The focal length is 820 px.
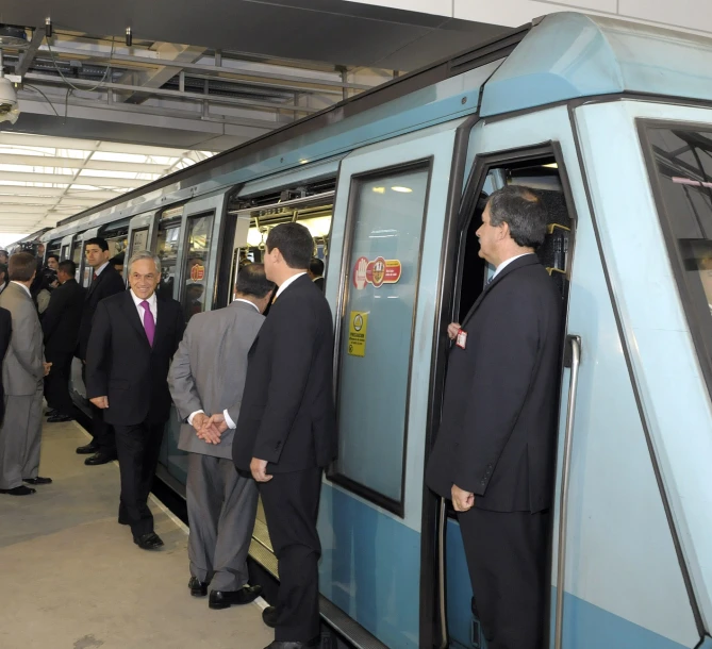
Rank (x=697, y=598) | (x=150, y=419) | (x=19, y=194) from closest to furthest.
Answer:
(x=697, y=598) < (x=150, y=419) < (x=19, y=194)

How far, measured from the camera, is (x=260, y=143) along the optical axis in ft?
18.4

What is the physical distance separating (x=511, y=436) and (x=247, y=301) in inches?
87.6

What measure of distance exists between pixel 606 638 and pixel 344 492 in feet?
5.38

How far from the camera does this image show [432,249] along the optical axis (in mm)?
3281

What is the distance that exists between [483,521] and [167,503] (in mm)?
4900

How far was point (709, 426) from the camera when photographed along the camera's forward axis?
2.32 meters

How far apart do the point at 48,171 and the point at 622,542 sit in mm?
22281

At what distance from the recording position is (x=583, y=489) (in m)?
2.61

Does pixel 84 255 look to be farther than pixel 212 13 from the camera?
Yes

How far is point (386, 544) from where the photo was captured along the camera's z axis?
353 centimetres

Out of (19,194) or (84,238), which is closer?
(84,238)

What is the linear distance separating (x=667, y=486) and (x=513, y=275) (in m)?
0.86

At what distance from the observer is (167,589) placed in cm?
484

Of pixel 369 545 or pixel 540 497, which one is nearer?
pixel 540 497

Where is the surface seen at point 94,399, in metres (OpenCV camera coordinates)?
(-1.75, 0.50, 5.48)

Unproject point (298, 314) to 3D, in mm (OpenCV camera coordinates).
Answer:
(-256, -45, 3646)

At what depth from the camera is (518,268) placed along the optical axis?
2.84 metres

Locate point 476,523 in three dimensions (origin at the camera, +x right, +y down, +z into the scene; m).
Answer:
(0.42, 0.70, 2.88)

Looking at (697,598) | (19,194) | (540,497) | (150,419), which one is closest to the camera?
(697,598)

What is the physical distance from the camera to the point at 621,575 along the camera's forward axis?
2.48m

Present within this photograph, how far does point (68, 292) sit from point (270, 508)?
5825mm

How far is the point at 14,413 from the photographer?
686 centimetres
